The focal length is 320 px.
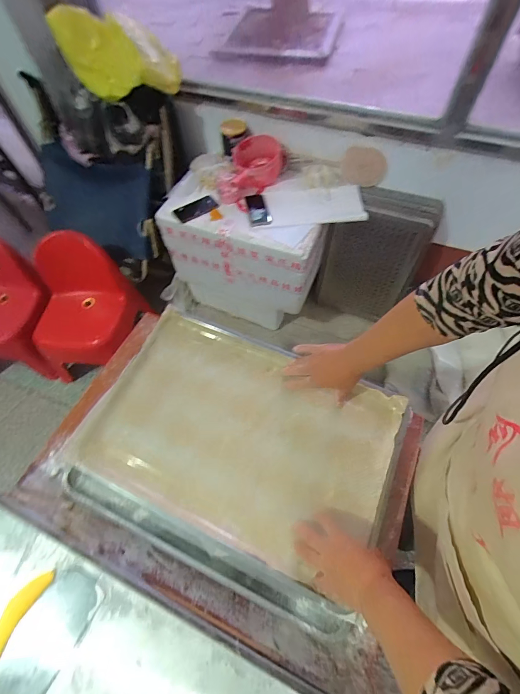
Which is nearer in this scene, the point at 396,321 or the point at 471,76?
the point at 396,321

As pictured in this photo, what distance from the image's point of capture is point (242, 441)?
2.162 feet

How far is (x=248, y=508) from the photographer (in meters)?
0.590

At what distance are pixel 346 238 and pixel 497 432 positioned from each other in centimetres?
115.8

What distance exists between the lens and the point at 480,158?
3.413 feet

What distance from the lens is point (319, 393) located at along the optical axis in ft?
2.261

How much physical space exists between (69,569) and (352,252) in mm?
1293

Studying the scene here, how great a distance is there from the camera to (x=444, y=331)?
1.359 ft

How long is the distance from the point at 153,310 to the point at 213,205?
0.552 m

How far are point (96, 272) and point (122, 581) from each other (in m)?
1.260

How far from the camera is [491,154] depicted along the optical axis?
1034 mm

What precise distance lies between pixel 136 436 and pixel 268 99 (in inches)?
49.46

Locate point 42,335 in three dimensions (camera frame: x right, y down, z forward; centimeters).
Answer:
(-89.5, -4.9, 132.4)

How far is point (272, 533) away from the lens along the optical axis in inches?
22.18

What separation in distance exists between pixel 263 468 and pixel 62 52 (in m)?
1.517

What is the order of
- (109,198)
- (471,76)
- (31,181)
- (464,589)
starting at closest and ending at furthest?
(464,589)
(471,76)
(109,198)
(31,181)

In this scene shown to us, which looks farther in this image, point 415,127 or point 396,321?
point 415,127

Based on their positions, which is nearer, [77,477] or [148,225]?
[77,477]

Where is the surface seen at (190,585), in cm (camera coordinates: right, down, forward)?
(-12.2, 41.9, 56.4)

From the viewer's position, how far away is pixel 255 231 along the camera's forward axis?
3.669 ft

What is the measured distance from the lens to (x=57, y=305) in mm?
1343

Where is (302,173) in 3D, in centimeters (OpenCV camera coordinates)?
(16.3, -66.5, 122.9)

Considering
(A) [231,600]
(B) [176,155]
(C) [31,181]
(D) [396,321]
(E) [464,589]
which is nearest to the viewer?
(E) [464,589]
